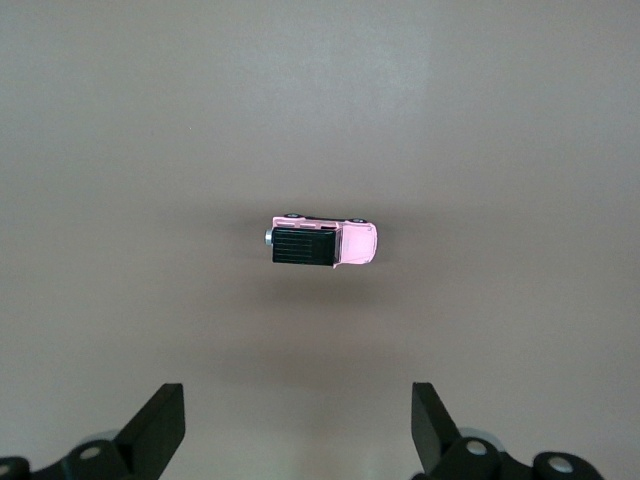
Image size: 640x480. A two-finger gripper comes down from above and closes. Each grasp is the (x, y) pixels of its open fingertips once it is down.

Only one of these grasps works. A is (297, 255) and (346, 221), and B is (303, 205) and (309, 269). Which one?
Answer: B

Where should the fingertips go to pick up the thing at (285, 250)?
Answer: [[320, 267], [324, 208]]

